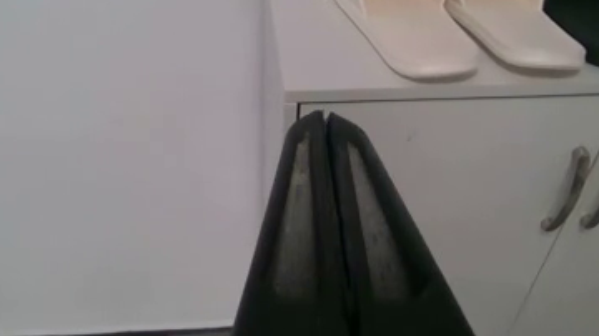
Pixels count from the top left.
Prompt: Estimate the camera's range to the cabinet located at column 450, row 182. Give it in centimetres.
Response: 40.1 cm

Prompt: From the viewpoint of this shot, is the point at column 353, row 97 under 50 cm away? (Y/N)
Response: Y

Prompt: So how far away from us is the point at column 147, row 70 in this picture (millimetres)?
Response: 598 mm

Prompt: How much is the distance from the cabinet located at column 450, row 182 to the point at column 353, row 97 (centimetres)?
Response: 11.3 cm

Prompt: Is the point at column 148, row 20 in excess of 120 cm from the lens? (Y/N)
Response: N

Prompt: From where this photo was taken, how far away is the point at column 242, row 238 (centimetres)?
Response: 77.9 cm

